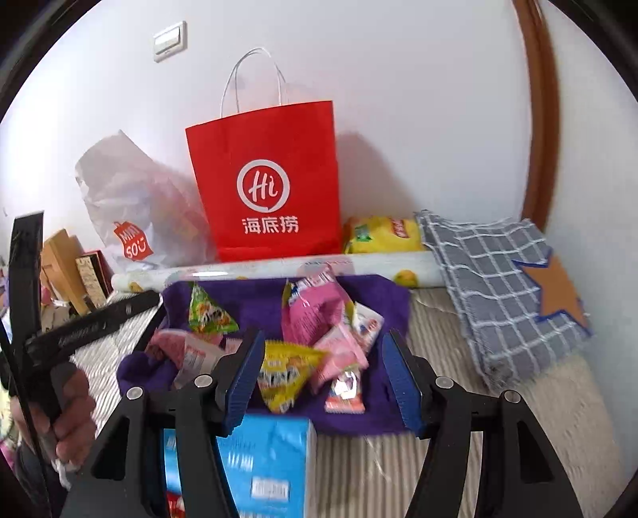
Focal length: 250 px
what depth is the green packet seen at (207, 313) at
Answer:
11.7 inches
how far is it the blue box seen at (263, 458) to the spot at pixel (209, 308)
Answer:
8.5 inches
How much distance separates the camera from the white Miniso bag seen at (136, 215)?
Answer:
12.7 inches
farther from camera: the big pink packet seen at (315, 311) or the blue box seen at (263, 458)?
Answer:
the big pink packet
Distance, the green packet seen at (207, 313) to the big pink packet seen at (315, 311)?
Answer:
5.9 inches
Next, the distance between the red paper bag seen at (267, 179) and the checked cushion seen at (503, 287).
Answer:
15.0 inches
